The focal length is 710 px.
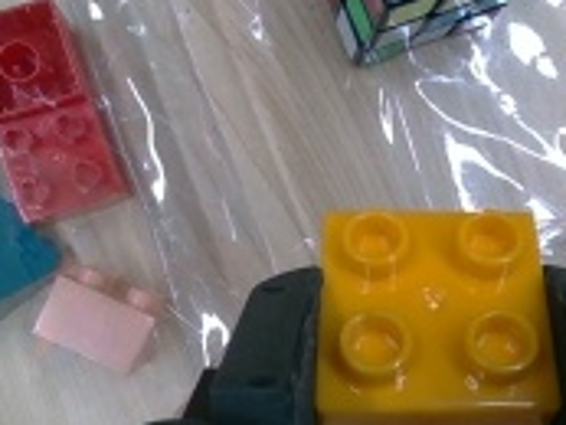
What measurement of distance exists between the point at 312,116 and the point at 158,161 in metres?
0.06

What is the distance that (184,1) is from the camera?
259 mm

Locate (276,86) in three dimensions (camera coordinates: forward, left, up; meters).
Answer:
(0.257, 0.001, 0.044)

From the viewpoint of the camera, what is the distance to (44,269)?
0.24 meters

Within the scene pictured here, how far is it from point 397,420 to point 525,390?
1.7 centimetres

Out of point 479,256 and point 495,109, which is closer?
point 479,256

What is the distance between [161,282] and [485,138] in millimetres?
127

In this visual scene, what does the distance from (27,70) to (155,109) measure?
0.134 ft

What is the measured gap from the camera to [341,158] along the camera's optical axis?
0.26m

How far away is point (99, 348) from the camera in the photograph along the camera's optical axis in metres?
0.22

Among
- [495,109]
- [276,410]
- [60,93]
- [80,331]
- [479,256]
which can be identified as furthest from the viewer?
[495,109]

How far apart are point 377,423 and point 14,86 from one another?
0.19m

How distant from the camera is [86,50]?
0.840 feet

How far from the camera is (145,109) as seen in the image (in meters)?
0.26

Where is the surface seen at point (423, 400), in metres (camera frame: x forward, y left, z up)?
(0.089, -0.018, -0.024)

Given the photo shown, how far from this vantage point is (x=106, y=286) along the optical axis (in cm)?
24.3

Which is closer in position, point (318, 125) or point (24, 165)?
point (24, 165)

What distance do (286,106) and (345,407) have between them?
178mm

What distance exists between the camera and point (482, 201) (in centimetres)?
25.6

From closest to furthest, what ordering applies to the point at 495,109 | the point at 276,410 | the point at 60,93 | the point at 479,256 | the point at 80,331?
the point at 276,410 < the point at 479,256 < the point at 80,331 < the point at 60,93 < the point at 495,109

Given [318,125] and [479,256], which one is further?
[318,125]

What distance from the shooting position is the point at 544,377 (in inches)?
3.52

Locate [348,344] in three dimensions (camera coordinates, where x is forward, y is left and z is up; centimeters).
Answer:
(9.1, -0.9, -1.7)
